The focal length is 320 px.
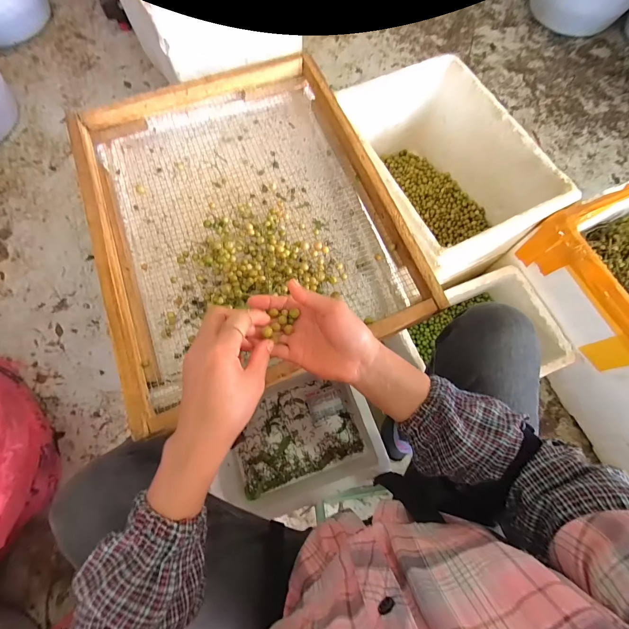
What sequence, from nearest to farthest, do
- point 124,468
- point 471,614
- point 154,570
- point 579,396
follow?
point 471,614 → point 154,570 → point 124,468 → point 579,396

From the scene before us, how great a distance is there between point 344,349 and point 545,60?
5.183ft

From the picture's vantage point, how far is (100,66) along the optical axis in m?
1.175

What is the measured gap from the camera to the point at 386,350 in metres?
0.336

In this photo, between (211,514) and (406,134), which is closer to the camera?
(211,514)

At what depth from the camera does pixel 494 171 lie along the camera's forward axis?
31.90 inches

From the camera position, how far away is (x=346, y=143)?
0.578 m

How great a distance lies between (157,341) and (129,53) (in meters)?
1.283

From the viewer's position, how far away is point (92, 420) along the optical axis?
0.820m

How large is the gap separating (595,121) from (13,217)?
196.6cm

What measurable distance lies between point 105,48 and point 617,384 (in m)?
1.905

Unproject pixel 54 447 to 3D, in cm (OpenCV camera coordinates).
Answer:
(-63.2, 32.3, 77.0)

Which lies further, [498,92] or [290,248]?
[498,92]

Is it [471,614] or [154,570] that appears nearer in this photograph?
[471,614]

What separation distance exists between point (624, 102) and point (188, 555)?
1765 millimetres

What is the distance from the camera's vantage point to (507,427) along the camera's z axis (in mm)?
301

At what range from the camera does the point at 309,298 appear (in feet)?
1.090

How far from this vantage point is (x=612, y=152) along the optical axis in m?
1.079

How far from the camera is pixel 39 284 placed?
920mm

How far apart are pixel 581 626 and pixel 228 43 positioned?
4.493ft

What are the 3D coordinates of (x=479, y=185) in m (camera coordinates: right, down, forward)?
(0.457, -0.357, 0.879)

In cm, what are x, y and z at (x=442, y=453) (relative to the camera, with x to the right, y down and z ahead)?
(12.4, 13.6, 30.8)

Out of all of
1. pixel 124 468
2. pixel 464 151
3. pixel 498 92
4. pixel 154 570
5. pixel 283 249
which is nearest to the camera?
pixel 154 570
